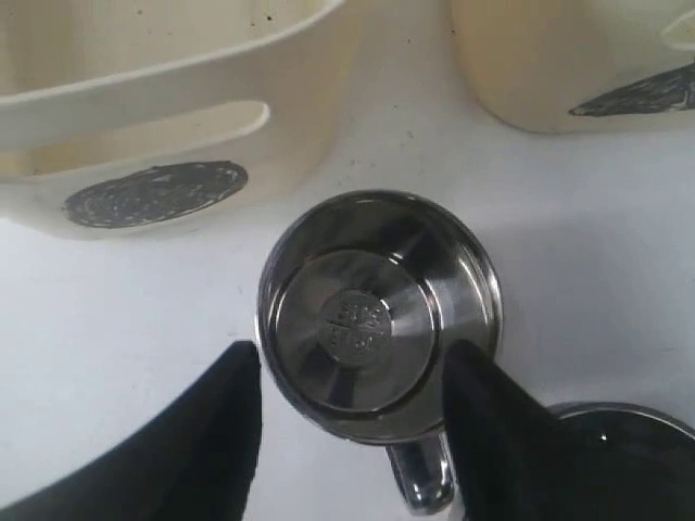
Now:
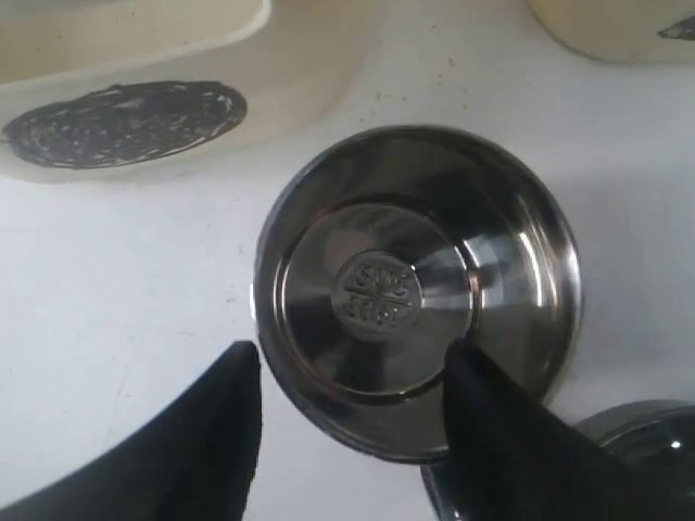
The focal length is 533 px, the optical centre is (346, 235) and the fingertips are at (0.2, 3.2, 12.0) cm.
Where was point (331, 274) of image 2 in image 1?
[316, 310]
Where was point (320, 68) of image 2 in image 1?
[305, 146]
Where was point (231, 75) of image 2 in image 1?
[239, 156]
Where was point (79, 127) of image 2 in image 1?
[121, 196]
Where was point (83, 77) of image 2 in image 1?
[131, 162]
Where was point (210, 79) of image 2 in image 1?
[223, 160]
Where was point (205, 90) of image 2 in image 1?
[218, 167]
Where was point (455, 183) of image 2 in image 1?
[409, 231]
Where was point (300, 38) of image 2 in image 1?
[290, 128]
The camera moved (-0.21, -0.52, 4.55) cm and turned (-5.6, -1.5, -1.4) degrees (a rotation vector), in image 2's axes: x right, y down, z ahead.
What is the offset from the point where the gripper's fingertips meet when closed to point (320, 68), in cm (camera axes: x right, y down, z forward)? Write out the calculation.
Same point in image 1: (305, 146)
Lens distortion: small
Corrected for the turn = (305, 146) rotated by (5.6, 1.5, 1.4) degrees = (321, 91)
Disparity in y = 91 - 68 = 23 px
Pixels from centre = 91 - 235 = -144 px
Depth = (focal length × move down - pixels from centre × move ahead) / disparity = (533 × (-0.52) - (-144) × 4.55) / 23 = (-277.16 - (-655.2)) / 23 = 378.04 / 23 = 16.4 cm
Right of the camera = (x - centre x) × depth / focal length = (320 - 346) × 16.4 / 533 = -0.8 cm
Down from the camera = (y - centre y) × depth / focal length = (68 - 235) × 16.4 / 533 = -5.1 cm
From the fingertips = (right, down, depth) - fingertips = (-0.8, -5.1, 16.4) - (0.2, 3.2, 12.0) = (-1.0, -8.3, 4.4) cm
If I closed now, would that point be between the fingertips? no
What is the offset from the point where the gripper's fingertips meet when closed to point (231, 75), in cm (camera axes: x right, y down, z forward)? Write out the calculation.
Same point in image 1: (239, 156)
Lens distortion: small
Corrected for the turn = (239, 156) rotated by (5.6, 1.5, 1.4) degrees = (254, 100)
Disparity in y = 100 - 75 = 25 px
Pixels from centre = 100 - 235 = -135 px
Depth = (focal length × move down - pixels from centre × move ahead) / disparity = (533 × (-0.52) - (-135) × 4.55) / 25 = (-277.16 - (-614.25)) / 25 = 337.09 / 25 = 13.5 cm
Right of the camera = (x - centre x) × depth / focal length = (231 - 346) × 13.5 / 533 = -2.9 cm
Down from the camera = (y - centre y) × depth / focal length = (75 - 235) × 13.5 / 533 = -4.1 cm
From the fingertips = (right, down, depth) - fingertips = (-2.9, -4.1, 13.5) - (0.2, 3.2, 12.0) = (-3.1, -7.3, 1.5) cm
If I closed now, would that point be between the fingertips? no
